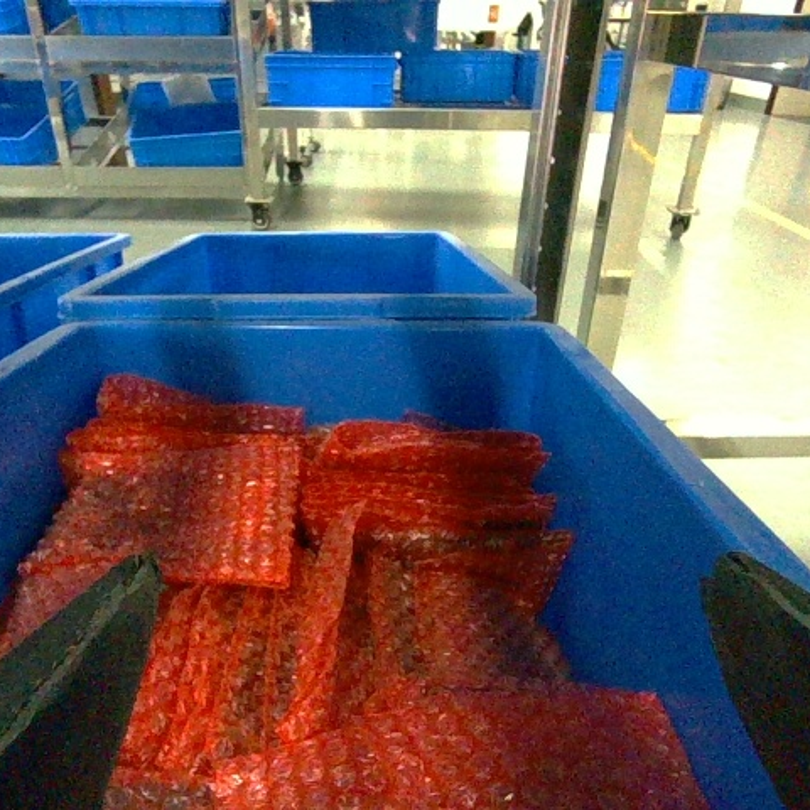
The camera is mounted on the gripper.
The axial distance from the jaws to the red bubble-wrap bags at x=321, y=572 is 0.17m.
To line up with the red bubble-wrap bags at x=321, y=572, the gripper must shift left.
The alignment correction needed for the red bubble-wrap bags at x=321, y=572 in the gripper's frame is 0.03m left and 0.16m down.
